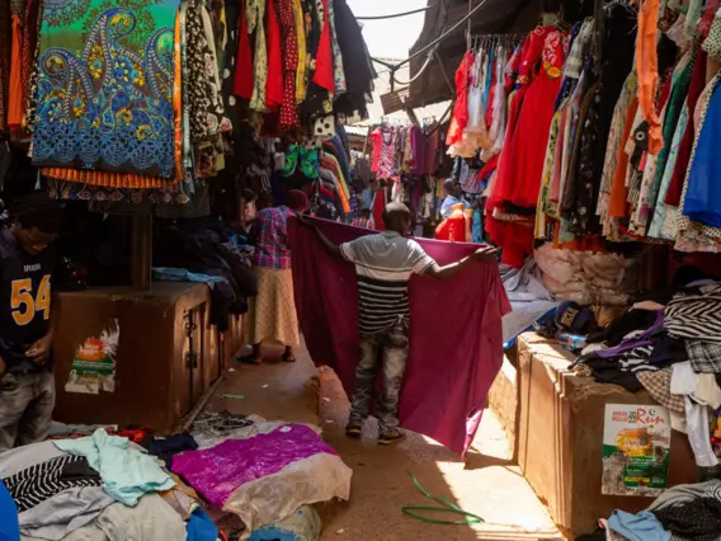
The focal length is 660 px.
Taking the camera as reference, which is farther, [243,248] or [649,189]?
[243,248]

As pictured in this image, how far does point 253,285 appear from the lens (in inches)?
249

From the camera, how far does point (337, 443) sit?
5.49 metres

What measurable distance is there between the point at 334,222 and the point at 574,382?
264cm

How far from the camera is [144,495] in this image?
9.69ft

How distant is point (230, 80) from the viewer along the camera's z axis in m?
3.84

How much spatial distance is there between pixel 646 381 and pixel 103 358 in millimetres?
3344

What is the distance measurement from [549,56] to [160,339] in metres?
3.48

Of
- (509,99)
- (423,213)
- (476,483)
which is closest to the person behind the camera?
(476,483)

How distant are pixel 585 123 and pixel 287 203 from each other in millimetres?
3725

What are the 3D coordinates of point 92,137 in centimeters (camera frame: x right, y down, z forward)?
(-132, -65, 321)

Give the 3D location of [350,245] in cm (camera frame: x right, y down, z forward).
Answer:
(-8, -20, 539)

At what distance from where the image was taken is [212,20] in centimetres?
368

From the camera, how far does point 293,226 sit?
5691mm

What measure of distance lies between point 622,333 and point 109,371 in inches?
132

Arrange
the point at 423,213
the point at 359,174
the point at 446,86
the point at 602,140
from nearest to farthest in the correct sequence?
the point at 602,140, the point at 446,86, the point at 423,213, the point at 359,174

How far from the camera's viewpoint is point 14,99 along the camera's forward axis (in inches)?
139

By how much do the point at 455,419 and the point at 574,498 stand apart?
1709 mm

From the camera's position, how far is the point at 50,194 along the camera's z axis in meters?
3.66

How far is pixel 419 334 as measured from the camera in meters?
5.56

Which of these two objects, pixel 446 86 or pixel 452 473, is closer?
pixel 452 473

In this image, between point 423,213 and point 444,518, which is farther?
point 423,213

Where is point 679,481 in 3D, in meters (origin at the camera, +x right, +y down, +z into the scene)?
(1.74, 1.15, 3.63)
